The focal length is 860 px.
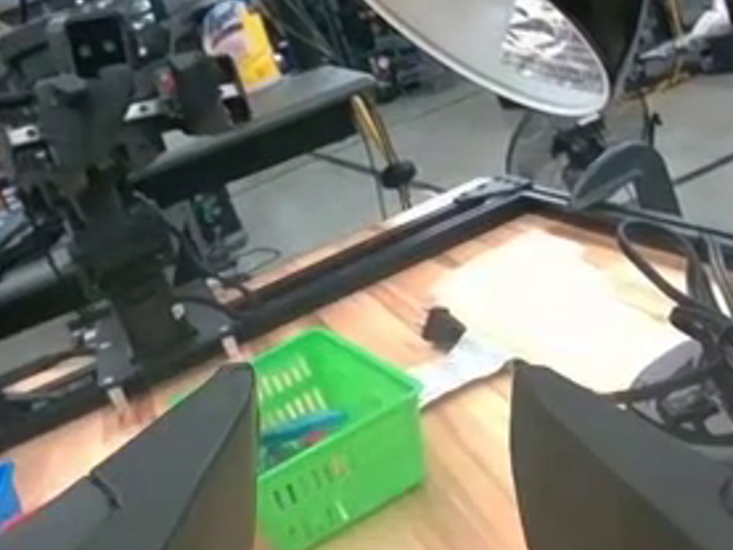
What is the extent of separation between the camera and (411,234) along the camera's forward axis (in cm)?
85.7

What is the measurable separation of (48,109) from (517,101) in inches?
12.50

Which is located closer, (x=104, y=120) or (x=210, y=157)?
(x=104, y=120)

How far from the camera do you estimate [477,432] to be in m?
0.497

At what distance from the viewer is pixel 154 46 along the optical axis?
64.0 centimetres

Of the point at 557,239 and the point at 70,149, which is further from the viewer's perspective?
the point at 557,239

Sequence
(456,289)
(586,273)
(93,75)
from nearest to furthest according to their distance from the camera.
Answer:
1. (93,75)
2. (586,273)
3. (456,289)

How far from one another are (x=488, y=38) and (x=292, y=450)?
28.0 cm

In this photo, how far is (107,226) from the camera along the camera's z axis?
69.9 centimetres

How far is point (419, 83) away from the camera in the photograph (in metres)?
6.437

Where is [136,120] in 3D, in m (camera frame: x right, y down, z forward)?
(-0.161, -0.108, 0.586)

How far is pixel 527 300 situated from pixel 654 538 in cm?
57.4

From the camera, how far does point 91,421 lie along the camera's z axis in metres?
0.717

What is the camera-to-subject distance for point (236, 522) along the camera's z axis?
85 mm

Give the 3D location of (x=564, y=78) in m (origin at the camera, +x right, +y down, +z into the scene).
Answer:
(0.077, -0.077, 0.336)

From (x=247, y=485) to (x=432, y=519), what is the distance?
1.185 ft

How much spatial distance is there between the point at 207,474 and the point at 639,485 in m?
0.038

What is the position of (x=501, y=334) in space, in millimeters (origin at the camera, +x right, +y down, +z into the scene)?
(93, 41, 605)

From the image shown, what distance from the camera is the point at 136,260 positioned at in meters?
0.728

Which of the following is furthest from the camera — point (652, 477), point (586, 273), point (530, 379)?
point (586, 273)

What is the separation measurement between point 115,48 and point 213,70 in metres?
0.097

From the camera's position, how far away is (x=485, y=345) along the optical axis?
59.1 cm

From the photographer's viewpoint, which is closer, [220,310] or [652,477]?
[652,477]
